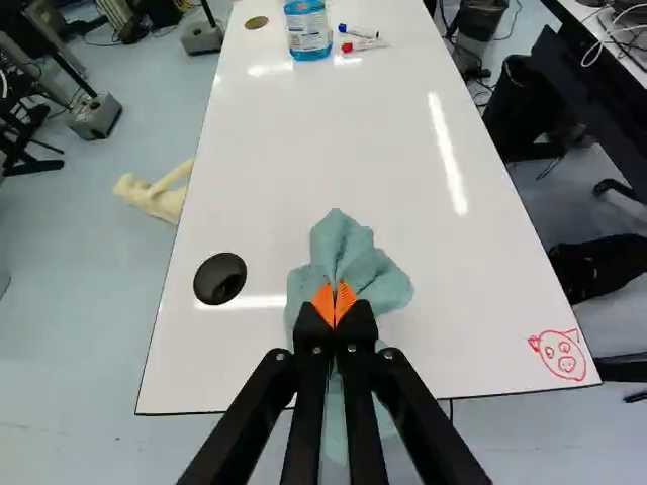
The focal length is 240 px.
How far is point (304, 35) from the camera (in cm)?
56.5
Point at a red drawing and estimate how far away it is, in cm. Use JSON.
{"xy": [563, 356], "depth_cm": 29.2}
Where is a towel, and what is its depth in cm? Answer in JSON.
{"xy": [349, 251], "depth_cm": 20.3}
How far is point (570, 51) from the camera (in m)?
0.653
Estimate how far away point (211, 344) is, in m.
0.323
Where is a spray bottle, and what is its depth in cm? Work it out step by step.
Location: (308, 28)
Opposite edges: (287, 32), (328, 26)
Apparent size = sqrt((328 - 287)^2 + (32 - 26)^2) = 41 px
Physical size: about 9.8 cm
Depth = focal length * physical size / apparent size = 240 * 9.8 / 41 = 57.4 cm
